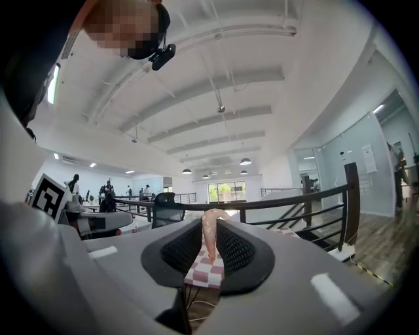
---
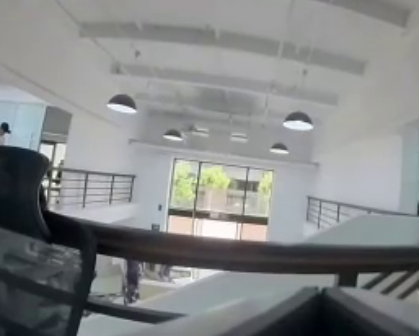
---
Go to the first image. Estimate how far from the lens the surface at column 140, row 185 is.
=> I'd say 5.41 meters.
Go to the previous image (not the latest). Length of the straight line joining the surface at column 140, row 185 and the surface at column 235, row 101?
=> Just about 6.56 meters.
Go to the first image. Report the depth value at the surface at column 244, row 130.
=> Approximately 4.21 meters.
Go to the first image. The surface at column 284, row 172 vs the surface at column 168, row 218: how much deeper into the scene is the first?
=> My estimate is 2.22 meters.
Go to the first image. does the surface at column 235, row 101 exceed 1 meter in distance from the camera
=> Yep.
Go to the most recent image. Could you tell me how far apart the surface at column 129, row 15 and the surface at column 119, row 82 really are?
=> My estimate is 2.18 meters.
